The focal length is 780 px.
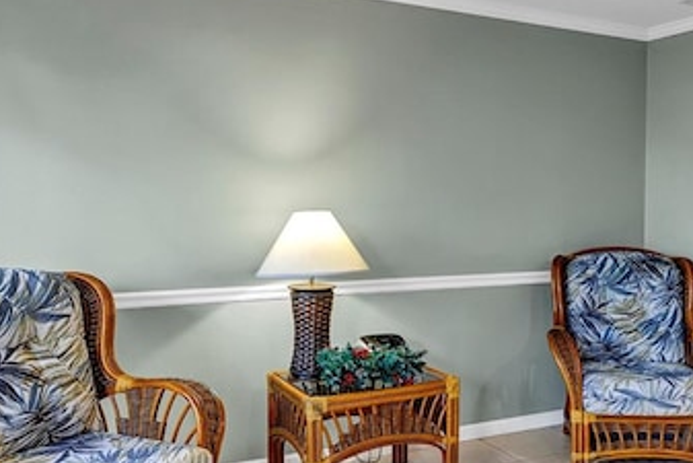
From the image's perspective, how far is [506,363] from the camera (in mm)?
4458

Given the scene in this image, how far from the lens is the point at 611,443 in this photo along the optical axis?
372cm

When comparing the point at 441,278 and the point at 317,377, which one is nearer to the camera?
the point at 317,377

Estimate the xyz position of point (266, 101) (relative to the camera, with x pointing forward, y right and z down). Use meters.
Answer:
(3.86, -0.38, -0.63)

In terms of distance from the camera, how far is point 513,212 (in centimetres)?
446

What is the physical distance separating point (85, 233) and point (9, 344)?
0.78m

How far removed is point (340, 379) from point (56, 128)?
63.6 inches

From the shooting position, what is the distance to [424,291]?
4.21m

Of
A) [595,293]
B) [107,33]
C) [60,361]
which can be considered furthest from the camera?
[595,293]

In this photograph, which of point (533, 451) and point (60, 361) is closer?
point (60, 361)

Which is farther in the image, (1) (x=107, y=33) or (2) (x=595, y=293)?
(2) (x=595, y=293)

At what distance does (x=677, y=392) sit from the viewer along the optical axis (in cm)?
356

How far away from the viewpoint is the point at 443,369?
4285mm

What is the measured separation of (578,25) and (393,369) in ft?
8.19

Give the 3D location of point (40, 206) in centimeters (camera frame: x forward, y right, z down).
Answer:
(348, -128, -11)

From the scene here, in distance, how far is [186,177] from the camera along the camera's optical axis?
3720 millimetres

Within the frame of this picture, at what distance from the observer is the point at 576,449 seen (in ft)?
12.1

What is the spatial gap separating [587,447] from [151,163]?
96.5 inches

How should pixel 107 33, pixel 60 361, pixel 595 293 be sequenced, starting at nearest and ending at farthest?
1. pixel 60 361
2. pixel 107 33
3. pixel 595 293

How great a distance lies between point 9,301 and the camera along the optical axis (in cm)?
293

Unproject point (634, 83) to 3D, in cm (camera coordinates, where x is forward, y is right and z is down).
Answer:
(478, 184, -95)

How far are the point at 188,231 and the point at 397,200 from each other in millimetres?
1098

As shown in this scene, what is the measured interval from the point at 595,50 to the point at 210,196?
2523 mm
